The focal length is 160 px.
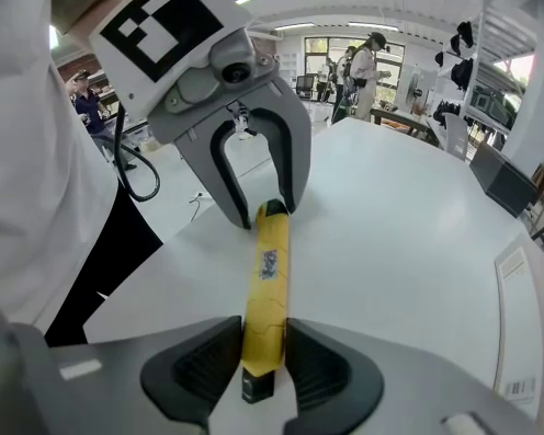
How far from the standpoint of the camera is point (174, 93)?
90 millimetres

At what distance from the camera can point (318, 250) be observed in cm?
15.2

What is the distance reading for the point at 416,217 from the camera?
17.8cm

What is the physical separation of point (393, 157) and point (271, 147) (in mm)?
292

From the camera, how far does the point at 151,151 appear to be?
2596mm

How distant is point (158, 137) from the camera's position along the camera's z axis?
0.10 m

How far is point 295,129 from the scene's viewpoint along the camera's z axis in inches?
4.89

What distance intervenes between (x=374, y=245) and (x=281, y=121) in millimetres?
145

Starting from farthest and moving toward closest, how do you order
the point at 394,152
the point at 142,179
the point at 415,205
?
the point at 142,179 → the point at 394,152 → the point at 415,205

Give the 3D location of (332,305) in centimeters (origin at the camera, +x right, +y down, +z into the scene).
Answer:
(4.9, 6.8, 11.4)

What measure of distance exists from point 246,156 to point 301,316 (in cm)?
222.9

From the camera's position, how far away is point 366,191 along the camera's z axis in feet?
0.71

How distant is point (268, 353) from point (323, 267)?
0.08 metres

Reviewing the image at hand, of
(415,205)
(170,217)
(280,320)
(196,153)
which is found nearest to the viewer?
(280,320)

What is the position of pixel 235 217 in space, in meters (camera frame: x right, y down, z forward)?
(-0.033, 0.000, 0.145)

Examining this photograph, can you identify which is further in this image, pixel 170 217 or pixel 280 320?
pixel 170 217

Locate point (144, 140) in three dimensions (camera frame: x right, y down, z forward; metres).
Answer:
(-2.359, -1.503, 2.511)

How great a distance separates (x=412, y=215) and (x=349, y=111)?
200.0 centimetres

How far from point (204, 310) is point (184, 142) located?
0.428 ft

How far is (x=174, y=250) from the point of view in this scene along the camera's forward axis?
0.15 meters

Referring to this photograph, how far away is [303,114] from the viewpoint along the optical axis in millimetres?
120

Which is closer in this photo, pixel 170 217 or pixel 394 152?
pixel 394 152

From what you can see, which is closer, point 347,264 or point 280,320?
point 280,320
